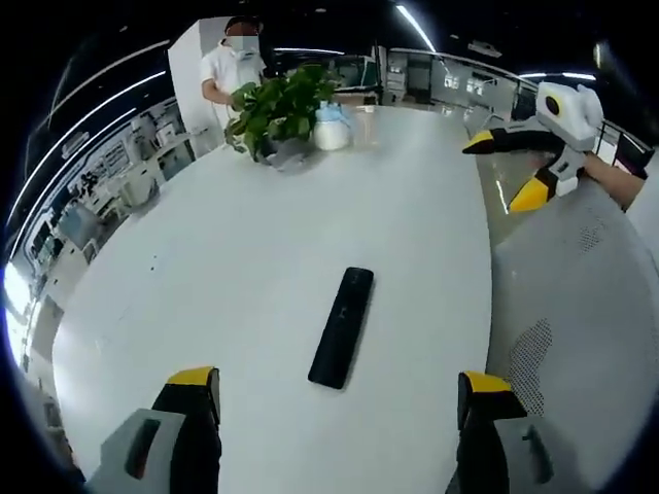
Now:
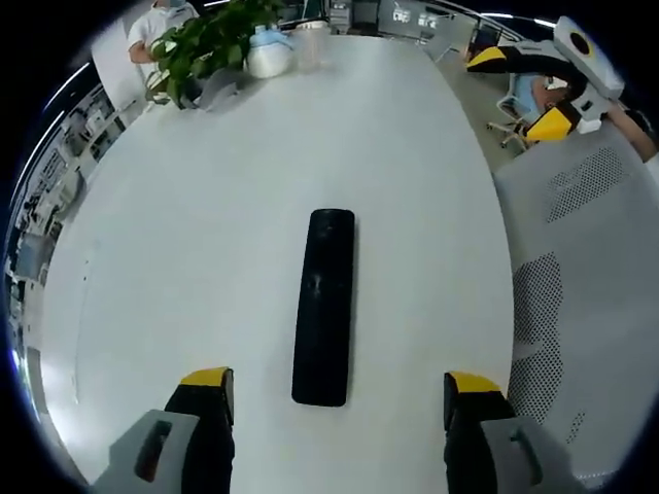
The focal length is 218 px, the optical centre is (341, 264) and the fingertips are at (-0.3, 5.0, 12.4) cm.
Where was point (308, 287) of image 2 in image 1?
[334, 313]
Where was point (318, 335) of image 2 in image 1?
[335, 341]
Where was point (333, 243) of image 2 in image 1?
[356, 288]
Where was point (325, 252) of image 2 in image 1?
[351, 294]
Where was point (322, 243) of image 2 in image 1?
[352, 287]
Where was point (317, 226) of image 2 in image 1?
[349, 277]
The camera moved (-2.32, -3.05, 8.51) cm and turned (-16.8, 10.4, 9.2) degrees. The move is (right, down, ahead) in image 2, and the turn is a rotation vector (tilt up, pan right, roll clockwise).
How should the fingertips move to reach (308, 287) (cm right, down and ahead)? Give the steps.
Match in image 1: (334, 313)
Lens distortion: small
Corrected for the turn = (334, 313) rotated by (16.8, -10.4, -9.2) degrees = (297, 252)
Disparity in y = 252 − 287 = -35 px
Pixels from centre = 252 − 264 = -12 px
Depth = (focal length × move down − pixels from centre × move ahead) / disparity = (218 × (-3.05) − (-12) × 8.51) / (-35) = (-664.9 − (-102.12)) / (-35) = -562.78 / (-35) = 16.1 cm
Right of the camera = (x − centre x) × depth / focal length = (308 − 341) × 16.1 / 218 = -2.4 cm
Down from the camera = (y − centre y) × depth / focal length = (287 − 264) × 16.1 / 218 = 1.7 cm
From the fingertips = (right, down, depth) − fingertips = (-2.4, 1.7, 16.1) − (-0.3, 5.0, 12.4) = (-2.1, -3.3, 3.7) cm
Is that point where the fingertips would close? no
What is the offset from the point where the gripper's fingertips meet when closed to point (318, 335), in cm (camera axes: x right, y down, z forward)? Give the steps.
Match in image 1: (335, 341)
Lens distortion: small
Corrected for the turn = (335, 341) rotated by (16.8, -10.4, -9.2) degrees = (303, 278)
Disparity in y = 278 − 335 = -57 px
Pixels from centre = 278 − 264 = 14 px
Depth = (focal length × move down − pixels from centre × move ahead) / disparity = (218 × (-3.05) − 14 × 8.51) / (-57) = (-664.9 − 119.14) / (-57) = -784.04 / (-57) = 13.8 cm
Right of the camera ≈ -1.5 cm
Down from the camera ≈ 4.7 cm
From the fingertips = (right, down, depth) − fingertips = (-1.5, 4.7, 13.8) − (-0.3, 5.0, 12.4) = (-1.2, -0.3, 1.4) cm
Is that point where the fingertips would close? maybe
